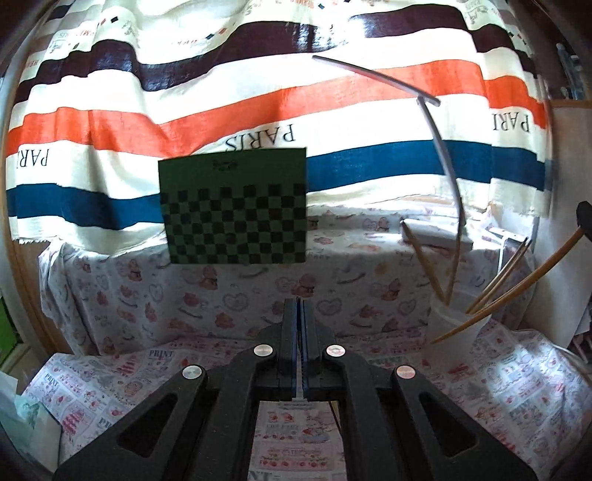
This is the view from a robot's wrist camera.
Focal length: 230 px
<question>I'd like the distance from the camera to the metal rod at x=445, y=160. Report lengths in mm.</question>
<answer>280 millimetres.</answer>
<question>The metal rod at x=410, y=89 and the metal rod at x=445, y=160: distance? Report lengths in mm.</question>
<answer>126 millimetres.</answer>
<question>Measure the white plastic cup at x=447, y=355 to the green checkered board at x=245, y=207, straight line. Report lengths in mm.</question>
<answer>327 millimetres.</answer>
